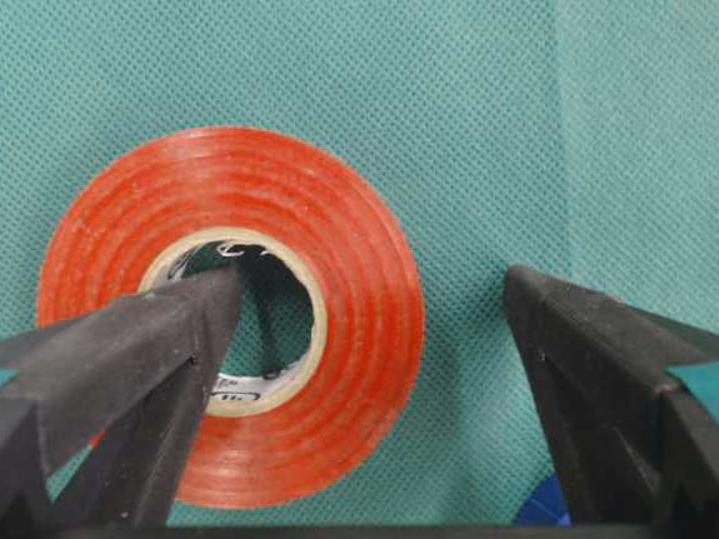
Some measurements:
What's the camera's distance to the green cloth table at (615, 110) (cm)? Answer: 16.1cm or so.
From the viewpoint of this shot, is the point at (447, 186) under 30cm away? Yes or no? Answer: Yes
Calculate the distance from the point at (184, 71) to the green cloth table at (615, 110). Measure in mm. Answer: Somewhere around 88mm.
